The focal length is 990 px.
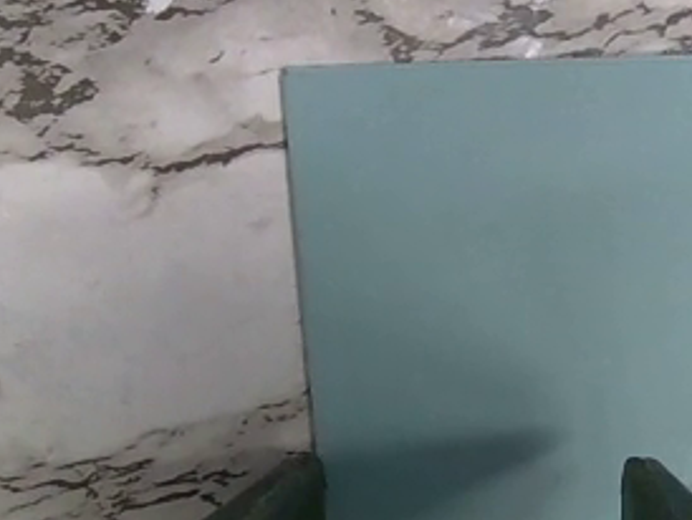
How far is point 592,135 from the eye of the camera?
0.15 meters

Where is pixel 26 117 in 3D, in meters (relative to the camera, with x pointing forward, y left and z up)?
(0.136, 0.040, 0.018)

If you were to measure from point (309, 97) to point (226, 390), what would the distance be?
44 millimetres

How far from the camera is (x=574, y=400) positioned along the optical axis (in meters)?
0.16

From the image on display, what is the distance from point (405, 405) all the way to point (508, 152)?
42 mm

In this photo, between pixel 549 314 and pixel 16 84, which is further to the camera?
pixel 549 314

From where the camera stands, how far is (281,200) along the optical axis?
0.476ft

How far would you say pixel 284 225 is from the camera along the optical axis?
0.15 meters

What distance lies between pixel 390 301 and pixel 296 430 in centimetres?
2.4

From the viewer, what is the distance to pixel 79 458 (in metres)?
0.15

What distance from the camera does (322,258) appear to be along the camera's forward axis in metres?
0.15

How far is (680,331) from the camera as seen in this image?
162mm

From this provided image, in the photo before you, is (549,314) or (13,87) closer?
(13,87)

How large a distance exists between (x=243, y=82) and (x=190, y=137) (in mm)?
10

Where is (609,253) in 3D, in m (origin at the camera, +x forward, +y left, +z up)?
(0.157, -0.043, 0.001)

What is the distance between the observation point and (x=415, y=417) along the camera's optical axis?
0.16m

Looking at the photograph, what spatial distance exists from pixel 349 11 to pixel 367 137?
17 millimetres

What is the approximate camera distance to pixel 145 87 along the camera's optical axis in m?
0.14

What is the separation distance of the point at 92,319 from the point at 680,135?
0.09 metres

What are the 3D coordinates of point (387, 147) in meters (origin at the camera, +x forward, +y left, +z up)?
(0.147, -0.006, 0.016)
